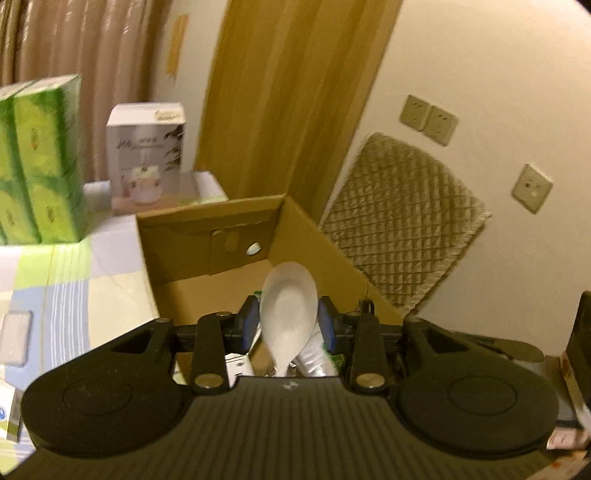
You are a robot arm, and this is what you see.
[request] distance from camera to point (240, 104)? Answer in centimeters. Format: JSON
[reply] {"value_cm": 58.0}
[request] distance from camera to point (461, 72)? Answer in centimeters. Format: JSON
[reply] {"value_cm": 51.3}
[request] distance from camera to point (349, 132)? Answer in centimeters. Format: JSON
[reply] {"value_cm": 83.3}
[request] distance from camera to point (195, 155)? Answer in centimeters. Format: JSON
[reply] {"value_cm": 61.2}
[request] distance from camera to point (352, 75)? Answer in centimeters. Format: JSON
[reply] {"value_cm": 68.5}
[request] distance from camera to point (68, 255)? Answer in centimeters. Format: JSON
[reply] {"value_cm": 33.8}
